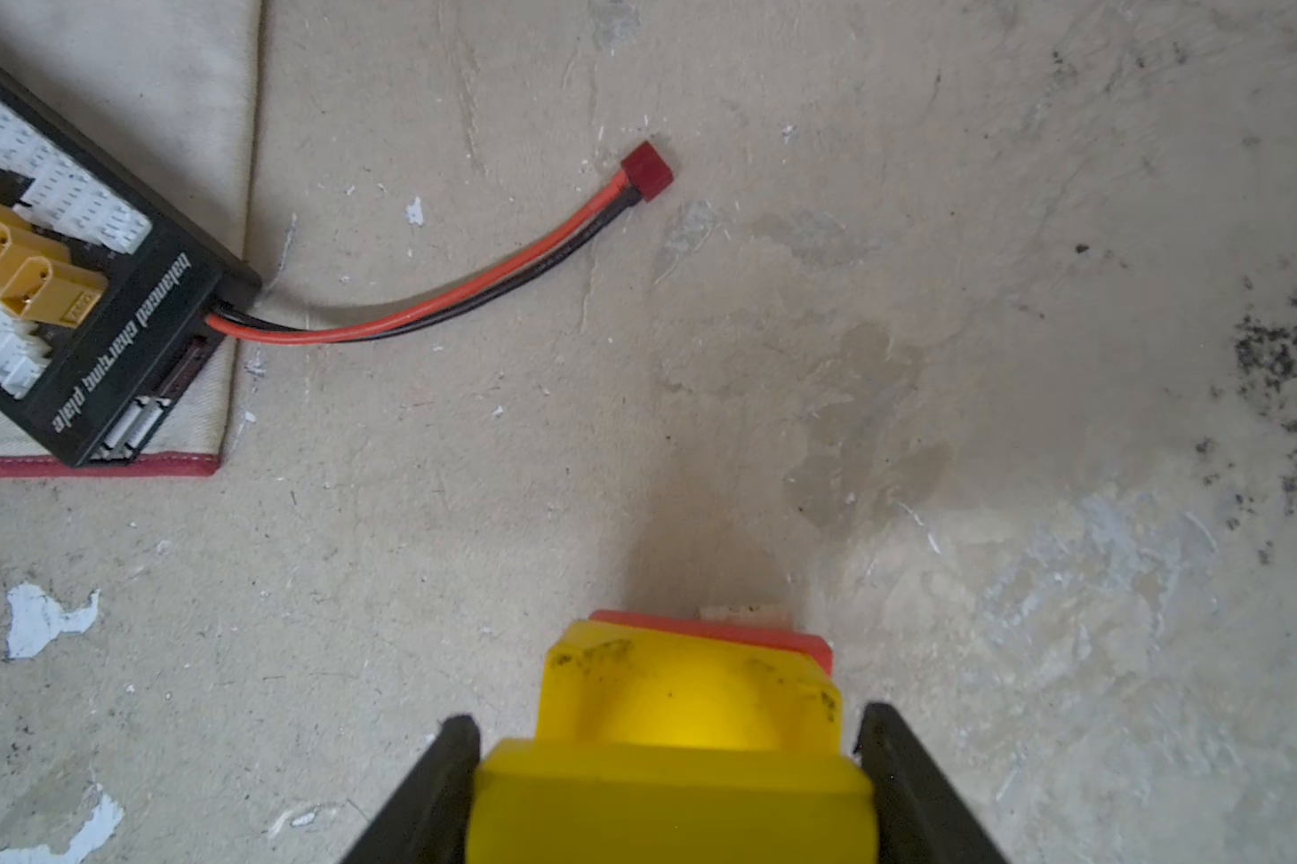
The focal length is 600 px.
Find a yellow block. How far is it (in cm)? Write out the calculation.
Pixel: (625, 844)
Edge pixels: (467, 843), (876, 843)
Size in pixels = 876 - 467 = 409 px
Physical size ≈ 5.4 cm
Depth = focal length · physical size / size in pixels = 600 · 5.4 / 409 = 7.9 cm
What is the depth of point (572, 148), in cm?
19.2
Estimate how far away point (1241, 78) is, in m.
0.183
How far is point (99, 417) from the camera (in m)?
0.165
